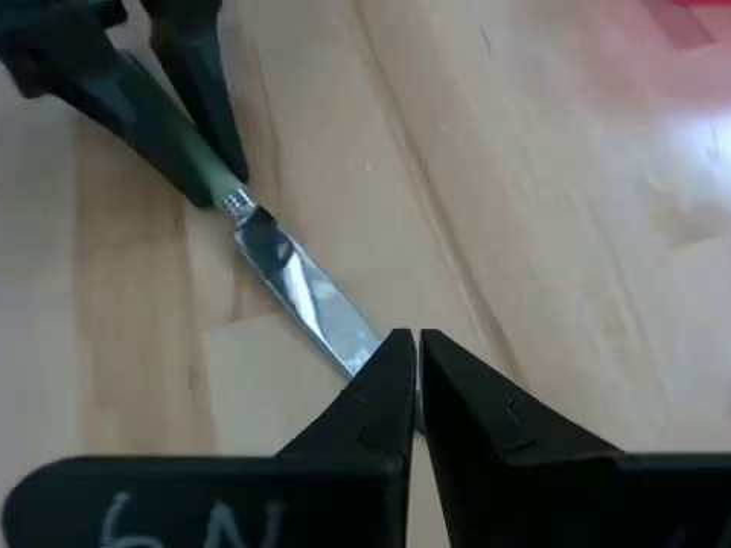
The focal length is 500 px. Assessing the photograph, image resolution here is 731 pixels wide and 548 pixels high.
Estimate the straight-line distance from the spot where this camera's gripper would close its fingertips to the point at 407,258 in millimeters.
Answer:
85

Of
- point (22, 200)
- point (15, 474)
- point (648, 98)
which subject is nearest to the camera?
point (15, 474)

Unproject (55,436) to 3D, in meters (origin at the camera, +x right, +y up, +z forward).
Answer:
(-0.101, -0.053, 0.163)

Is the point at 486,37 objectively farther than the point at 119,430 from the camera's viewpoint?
Yes

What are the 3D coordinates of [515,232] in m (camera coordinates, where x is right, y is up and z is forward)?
(0.059, 0.017, 0.195)

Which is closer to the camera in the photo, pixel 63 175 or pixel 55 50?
pixel 55 50

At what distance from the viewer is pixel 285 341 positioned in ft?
0.579

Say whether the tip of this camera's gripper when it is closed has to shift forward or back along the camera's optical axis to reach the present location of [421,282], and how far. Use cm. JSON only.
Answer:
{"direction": "forward", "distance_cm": 7.7}

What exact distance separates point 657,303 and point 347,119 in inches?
5.71

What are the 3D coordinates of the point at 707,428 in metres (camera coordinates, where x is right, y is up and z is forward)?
(0.114, -0.051, 0.162)

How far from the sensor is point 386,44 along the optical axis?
0.786 feet

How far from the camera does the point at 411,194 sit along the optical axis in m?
0.202

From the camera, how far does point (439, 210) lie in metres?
0.199

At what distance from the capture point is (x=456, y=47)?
23.8 centimetres

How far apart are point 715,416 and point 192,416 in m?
0.175

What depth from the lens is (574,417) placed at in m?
0.164

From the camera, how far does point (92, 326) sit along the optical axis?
17.9 cm

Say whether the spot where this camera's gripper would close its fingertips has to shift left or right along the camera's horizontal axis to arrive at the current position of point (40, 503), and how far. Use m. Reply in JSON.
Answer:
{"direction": "left", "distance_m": 0.036}

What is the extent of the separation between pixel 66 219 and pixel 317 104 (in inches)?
4.49

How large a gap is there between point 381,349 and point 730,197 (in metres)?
0.187

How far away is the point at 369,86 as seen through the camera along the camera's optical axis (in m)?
0.228

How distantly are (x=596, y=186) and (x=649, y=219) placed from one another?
0.081 ft

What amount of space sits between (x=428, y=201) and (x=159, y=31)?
12.1 cm

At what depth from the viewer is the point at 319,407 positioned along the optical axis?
0.547 feet

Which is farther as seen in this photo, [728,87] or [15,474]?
[728,87]

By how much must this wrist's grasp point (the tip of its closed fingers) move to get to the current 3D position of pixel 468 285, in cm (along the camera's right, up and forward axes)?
(2.5, 1.4, 7.6)

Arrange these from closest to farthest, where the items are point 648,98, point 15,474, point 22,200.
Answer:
point 15,474 < point 22,200 < point 648,98
